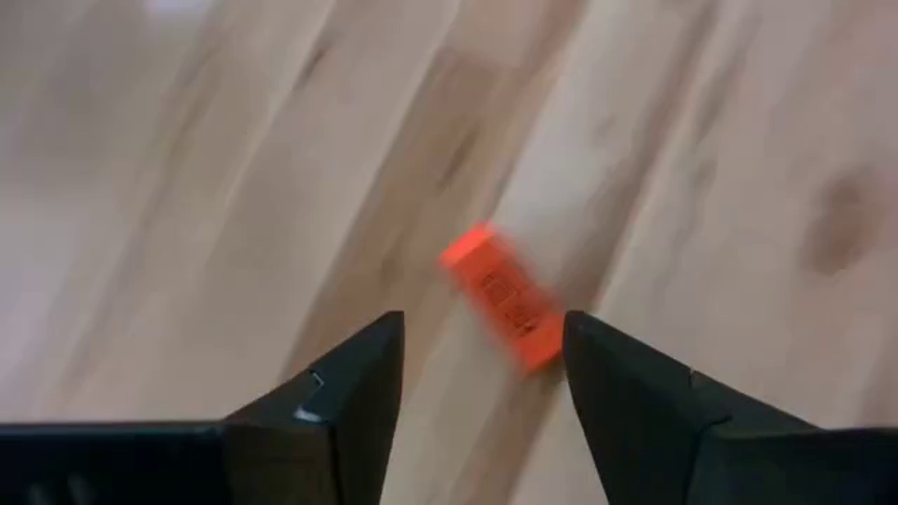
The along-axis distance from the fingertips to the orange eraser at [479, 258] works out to 4.5 cm.
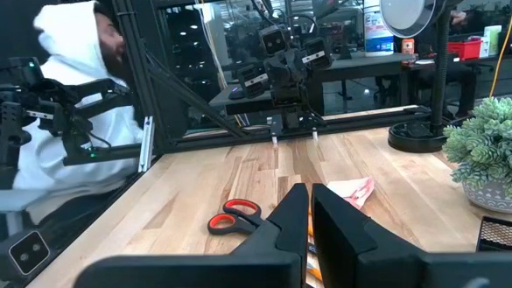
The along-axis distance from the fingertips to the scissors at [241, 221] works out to 23.9 cm.
